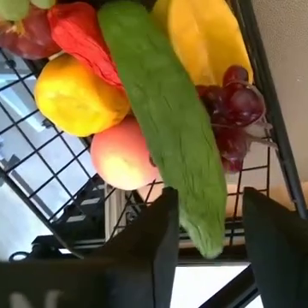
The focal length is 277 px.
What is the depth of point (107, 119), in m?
0.21
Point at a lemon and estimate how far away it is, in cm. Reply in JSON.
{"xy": [75, 90], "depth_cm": 19.4}
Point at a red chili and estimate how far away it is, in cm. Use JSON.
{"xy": [80, 38], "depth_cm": 16.9}
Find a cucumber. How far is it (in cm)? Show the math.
Position in the image: (165, 111)
Endpoints: (145, 136), (206, 112)
Size in the image = √((206 - 145)² + (136 - 112)²) = 66 px
Actual size ≈ 3.5 cm
Distance = focal length · actual size / size in the image = 277 · 3.5 / 66 = 14.7 cm
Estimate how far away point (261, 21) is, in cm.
21.2
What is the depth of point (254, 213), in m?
0.09
